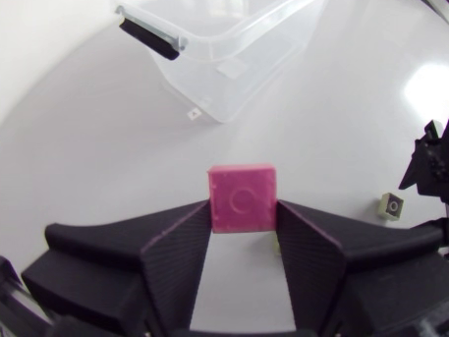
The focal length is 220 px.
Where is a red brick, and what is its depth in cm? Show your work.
Location: (244, 197)
Edge pixels: (209, 200), (276, 197)
Size in pixels = √((276 - 209)² + (200 - 197)²) = 67 px
Actual size ≈ 3.1 cm
Distance = focal length · actual size / size in pixels = 220 · 3.1 / 67 = 10.2 cm
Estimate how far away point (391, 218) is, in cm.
25.2
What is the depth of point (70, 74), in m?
0.368
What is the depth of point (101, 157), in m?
0.297
